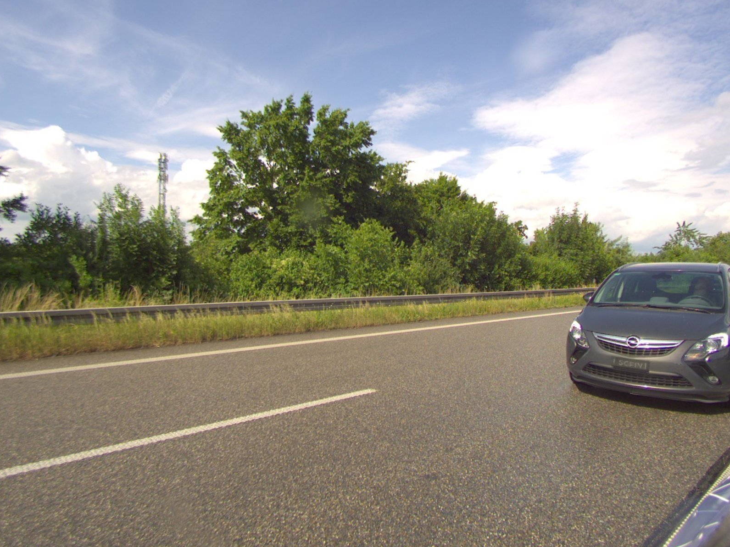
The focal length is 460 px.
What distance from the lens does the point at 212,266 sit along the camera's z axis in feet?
52.8

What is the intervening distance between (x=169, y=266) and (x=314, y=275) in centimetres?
539

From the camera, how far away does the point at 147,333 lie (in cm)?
908

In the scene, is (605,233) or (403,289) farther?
(605,233)

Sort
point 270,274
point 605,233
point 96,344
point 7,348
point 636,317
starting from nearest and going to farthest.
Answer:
1. point 636,317
2. point 7,348
3. point 96,344
4. point 270,274
5. point 605,233

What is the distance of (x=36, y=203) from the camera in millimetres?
13831

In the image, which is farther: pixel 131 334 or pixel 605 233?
pixel 605 233

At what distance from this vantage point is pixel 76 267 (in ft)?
34.6

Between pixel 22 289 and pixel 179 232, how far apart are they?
3.81m

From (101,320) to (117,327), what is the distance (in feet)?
1.23

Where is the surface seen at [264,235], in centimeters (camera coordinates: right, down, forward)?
(-529, -193, 2387)

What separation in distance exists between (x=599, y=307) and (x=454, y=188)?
26.5 m

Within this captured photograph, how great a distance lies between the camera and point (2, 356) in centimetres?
741

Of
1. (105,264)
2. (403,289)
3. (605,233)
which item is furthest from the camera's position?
(605,233)

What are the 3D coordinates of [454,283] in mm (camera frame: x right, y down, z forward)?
(4193, 450, 21252)

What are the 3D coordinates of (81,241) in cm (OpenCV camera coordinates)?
(-712, -78, 1135)

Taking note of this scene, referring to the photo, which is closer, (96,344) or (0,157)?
(96,344)

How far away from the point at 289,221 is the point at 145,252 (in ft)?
28.3

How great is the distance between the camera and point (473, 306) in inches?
641

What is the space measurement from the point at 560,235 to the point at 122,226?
2708cm

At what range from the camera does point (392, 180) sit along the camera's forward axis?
26.5 metres

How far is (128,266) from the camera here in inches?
472

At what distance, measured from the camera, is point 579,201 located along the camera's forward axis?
31.6 metres
